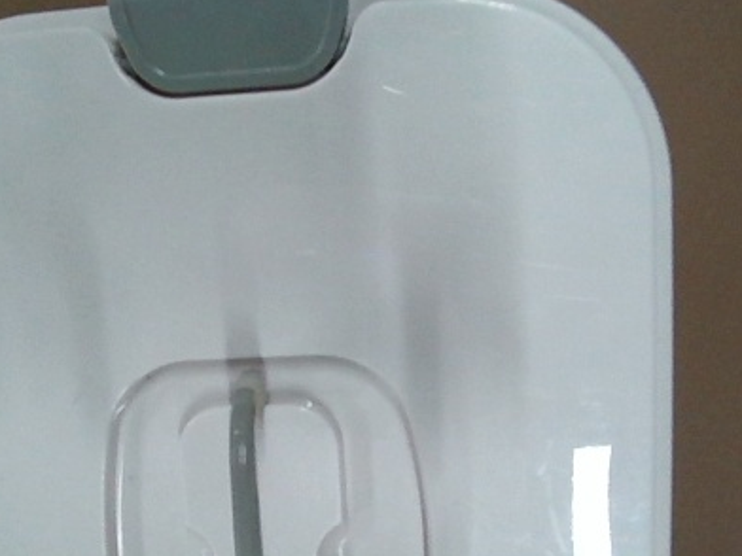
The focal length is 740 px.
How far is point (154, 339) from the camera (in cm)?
21.1
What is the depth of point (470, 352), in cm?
20.4
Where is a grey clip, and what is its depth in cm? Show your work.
Location: (262, 31)
Opposite edges: (121, 43), (345, 24)
Size in the image = sqrt((345 - 121)^2 + (43 - 24)^2) = 225 px
Real size: about 6.0 cm
Distance = focal length * real size / size in the image = 740 * 6.0 / 225 = 19.7 cm
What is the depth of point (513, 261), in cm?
19.8
